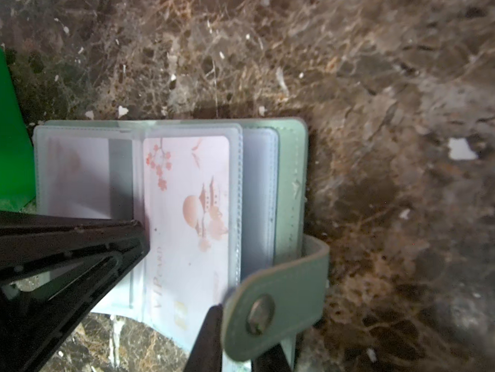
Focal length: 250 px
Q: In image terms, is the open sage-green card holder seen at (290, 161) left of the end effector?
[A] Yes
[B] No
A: B
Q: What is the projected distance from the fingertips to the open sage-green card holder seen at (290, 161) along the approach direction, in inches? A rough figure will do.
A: 1 inch
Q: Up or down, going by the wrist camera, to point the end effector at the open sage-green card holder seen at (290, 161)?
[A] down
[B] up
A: B
